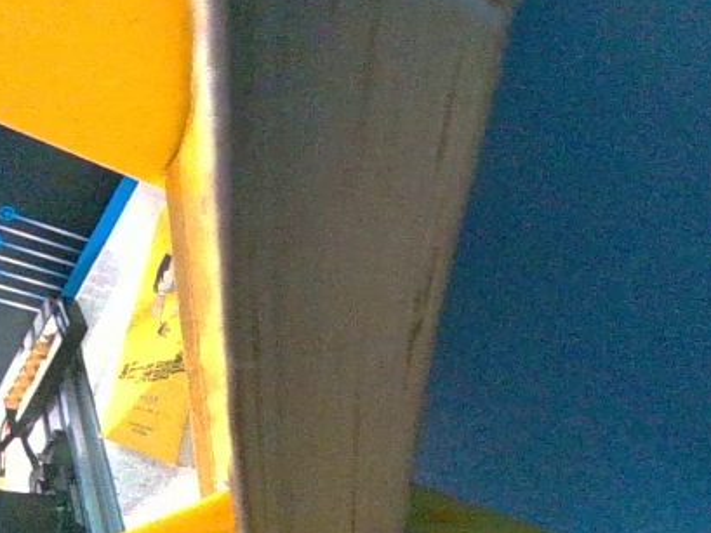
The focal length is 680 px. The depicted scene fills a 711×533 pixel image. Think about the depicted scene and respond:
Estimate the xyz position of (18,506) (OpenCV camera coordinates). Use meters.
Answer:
(-0.275, 0.196, 0.538)

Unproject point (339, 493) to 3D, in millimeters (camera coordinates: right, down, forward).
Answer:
(-1, 21, 62)

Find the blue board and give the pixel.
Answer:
[684, 190]

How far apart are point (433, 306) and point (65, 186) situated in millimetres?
765

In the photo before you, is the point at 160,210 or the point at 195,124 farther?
the point at 160,210

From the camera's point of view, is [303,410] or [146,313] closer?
[303,410]

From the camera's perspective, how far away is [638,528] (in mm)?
111

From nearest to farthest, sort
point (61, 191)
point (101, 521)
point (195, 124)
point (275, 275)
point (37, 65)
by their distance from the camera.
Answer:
point (275, 275), point (37, 65), point (195, 124), point (101, 521), point (61, 191)

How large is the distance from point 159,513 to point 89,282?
0.32m

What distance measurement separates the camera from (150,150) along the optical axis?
0.830 ft

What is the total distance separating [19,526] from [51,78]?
44.3cm

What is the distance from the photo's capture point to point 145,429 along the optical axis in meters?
0.51

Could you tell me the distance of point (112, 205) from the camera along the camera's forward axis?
30.16 inches

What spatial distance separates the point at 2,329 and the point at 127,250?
0.25m

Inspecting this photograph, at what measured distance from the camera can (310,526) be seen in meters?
0.06

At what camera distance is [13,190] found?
718mm

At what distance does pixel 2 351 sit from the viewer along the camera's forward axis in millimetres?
810

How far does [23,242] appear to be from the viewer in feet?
2.47
